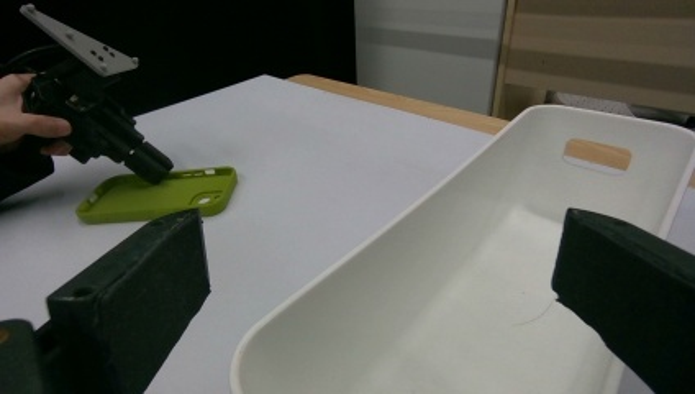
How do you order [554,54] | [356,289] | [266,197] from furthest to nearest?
[554,54], [266,197], [356,289]

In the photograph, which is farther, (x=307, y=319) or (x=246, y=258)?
(x=246, y=258)

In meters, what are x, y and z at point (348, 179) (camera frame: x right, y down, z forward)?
(0.002, -0.018, 0.379)

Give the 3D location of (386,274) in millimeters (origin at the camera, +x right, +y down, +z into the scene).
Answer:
(20, 39, 178)

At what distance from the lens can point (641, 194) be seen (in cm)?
24.2

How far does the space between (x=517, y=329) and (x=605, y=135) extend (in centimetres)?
14.6

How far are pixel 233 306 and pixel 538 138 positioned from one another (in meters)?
0.259

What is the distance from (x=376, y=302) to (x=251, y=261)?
0.461 feet

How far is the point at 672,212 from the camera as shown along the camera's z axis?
0.522 feet

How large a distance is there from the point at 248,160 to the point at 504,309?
12.78 inches

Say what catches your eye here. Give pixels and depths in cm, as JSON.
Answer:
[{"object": "tray", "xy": [574, 123], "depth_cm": 25.5}]

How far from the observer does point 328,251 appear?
290 mm

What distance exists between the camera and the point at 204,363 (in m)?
0.217

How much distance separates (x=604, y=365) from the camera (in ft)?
0.628

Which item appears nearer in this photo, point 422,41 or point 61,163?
point 61,163

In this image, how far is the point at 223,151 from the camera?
0.458 metres

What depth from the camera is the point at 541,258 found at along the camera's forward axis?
0.866ft

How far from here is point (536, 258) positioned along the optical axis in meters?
0.264
